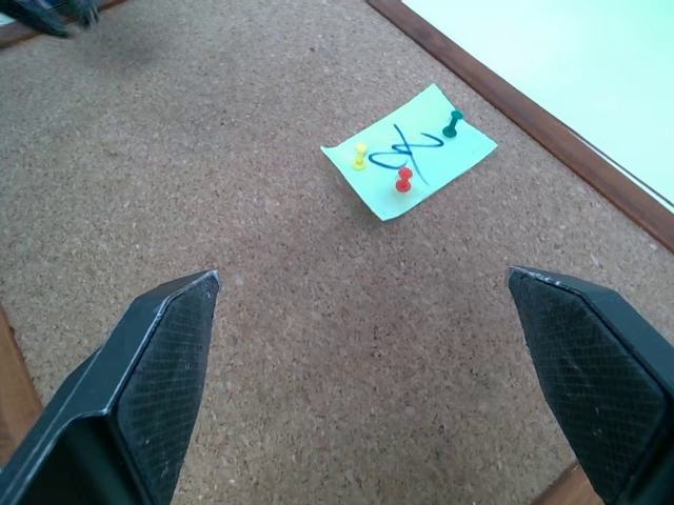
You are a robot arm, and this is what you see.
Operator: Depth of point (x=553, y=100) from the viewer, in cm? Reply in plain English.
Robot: 24.3 centimeters, roughly.
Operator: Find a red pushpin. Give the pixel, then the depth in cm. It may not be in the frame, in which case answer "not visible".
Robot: (x=402, y=179), 20.8 centimeters
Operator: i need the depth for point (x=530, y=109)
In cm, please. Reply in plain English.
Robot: Roughly 23.4 centimeters.
